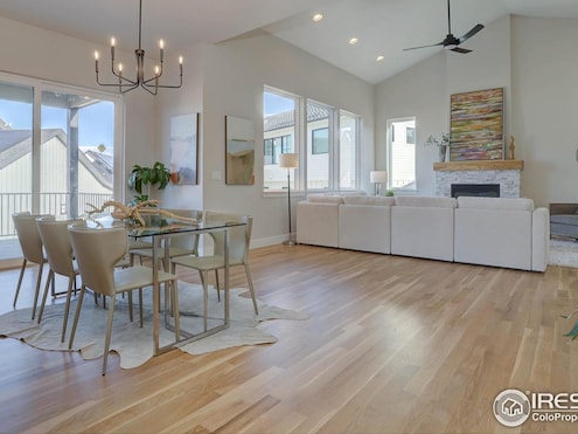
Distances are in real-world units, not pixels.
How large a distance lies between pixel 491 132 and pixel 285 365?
24.8 feet

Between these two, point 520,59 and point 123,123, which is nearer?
point 123,123

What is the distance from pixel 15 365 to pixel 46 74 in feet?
12.9

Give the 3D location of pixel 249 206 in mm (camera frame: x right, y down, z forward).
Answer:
(-668, -181, 5844)

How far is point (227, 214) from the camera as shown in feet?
9.84

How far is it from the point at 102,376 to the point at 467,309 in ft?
9.24

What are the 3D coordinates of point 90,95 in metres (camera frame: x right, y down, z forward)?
(-2.89, -1.77, 4.91)

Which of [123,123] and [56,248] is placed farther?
[123,123]

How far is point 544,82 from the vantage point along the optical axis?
24.5ft

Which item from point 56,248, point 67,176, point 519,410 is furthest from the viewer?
point 67,176

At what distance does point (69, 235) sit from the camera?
85.8 inches

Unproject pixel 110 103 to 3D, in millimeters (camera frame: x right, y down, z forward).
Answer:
(-2728, -1728, 5178)

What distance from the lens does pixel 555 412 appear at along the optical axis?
1.79 meters

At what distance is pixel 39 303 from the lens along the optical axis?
3048 mm

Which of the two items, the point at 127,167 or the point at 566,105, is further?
the point at 566,105

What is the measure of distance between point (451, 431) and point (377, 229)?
4.01 m

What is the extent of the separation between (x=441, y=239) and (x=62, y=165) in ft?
17.4

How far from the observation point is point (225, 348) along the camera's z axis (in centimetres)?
232

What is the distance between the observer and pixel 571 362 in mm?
2272

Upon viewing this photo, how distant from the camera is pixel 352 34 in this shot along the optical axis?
22.0 ft

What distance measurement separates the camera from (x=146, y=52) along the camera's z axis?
5197 millimetres

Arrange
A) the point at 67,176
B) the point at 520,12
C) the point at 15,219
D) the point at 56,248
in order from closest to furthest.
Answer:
the point at 56,248 → the point at 15,219 → the point at 67,176 → the point at 520,12

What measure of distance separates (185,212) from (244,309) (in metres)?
1.06
